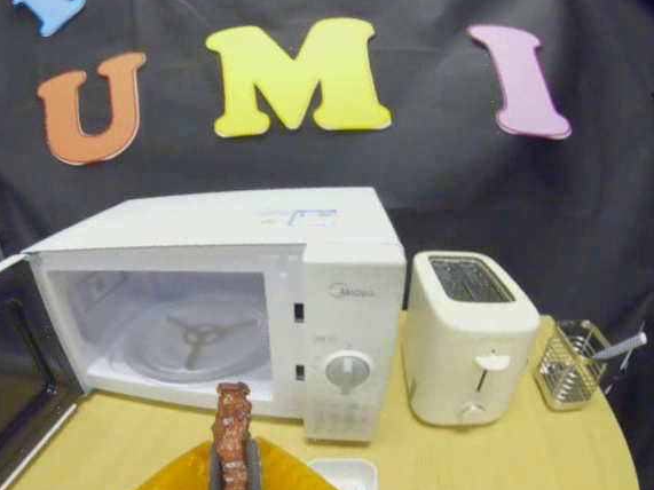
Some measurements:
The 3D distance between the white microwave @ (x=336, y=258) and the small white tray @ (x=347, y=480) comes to 24 cm.
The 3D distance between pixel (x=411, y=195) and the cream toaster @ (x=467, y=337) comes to 42 cm.
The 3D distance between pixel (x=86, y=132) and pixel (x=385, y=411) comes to 88 cm.
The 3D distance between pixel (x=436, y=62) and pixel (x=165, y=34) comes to 55 cm.
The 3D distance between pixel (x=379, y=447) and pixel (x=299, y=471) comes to 32 cm.
